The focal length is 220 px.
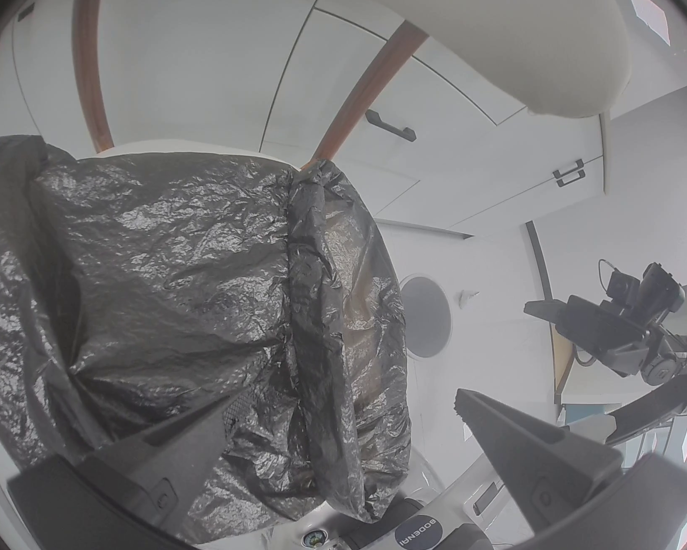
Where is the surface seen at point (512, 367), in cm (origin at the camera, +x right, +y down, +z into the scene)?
(112.7, 60.5, 113.9)

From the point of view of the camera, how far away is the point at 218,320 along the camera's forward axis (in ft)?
0.447

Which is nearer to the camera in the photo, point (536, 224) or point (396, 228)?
point (396, 228)

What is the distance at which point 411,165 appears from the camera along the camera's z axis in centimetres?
43.4

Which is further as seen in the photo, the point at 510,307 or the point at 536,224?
the point at 536,224

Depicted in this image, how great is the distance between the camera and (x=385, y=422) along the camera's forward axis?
16.8cm

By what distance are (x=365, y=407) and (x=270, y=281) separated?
130 mm

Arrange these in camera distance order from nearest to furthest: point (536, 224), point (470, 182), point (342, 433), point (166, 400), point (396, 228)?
point (166, 400), point (342, 433), point (470, 182), point (396, 228), point (536, 224)

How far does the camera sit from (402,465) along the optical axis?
16.0cm

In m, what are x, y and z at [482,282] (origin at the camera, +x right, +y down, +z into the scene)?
(0.822, 0.039, 1.144)

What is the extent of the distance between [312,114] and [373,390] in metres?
0.365

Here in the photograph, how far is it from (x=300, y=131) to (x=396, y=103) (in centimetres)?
15.6

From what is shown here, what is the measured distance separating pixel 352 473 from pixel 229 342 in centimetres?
12.5

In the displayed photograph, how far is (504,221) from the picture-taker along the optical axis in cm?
82.8

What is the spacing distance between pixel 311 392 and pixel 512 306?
1729 mm

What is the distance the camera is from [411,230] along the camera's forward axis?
0.932m

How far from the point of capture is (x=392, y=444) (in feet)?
0.540

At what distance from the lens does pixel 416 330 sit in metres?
0.637

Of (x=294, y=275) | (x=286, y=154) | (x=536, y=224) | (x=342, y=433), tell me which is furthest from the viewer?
(x=536, y=224)

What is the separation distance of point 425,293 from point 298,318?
0.518 metres

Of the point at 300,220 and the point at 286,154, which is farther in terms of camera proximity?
the point at 286,154

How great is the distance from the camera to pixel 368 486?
13.9cm

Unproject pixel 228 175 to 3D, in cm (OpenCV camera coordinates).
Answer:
(-10.0, -8.7, 16.9)
